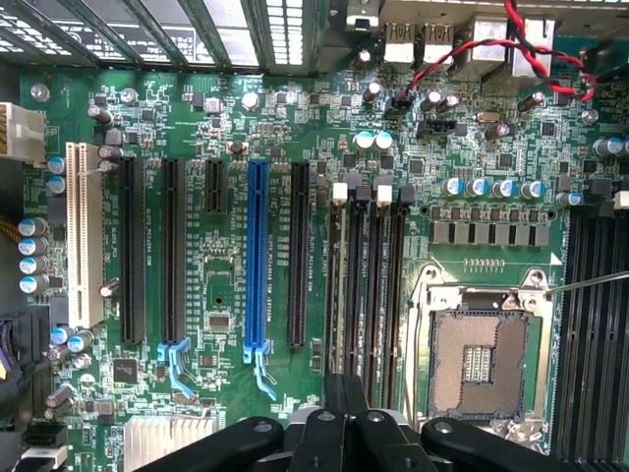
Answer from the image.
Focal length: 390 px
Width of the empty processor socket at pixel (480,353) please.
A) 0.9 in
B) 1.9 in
B)

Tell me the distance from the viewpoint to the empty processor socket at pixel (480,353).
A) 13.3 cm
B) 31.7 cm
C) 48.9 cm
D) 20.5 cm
D)

